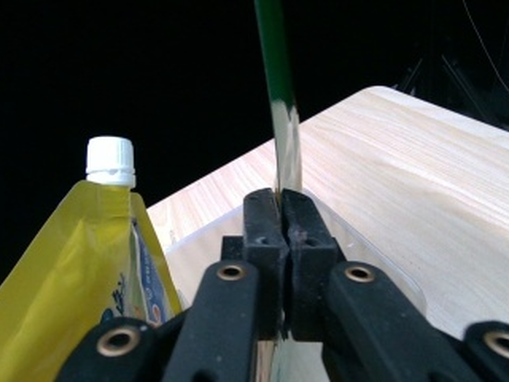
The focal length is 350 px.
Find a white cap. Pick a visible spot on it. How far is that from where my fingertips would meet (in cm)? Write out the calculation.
Where the fingertips would meet: pixel (267, 217), depth ≈ 11.2 cm
White cap: pixel (110, 171), depth ≈ 15.0 cm
Ahead = object depth - fingertip depth = 15.0 - 11.2 = 3.8 cm
Right of the fingertips ≈ -6.5 cm
Down from the fingertips ≈ -1.7 cm
Distance = √(ahead² + right² + down²) = √(3.8² + (-6.5)² + (-1.7)²) = 7.7 cm
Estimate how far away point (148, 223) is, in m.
0.194
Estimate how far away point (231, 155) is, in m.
0.981
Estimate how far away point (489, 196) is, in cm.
30.0
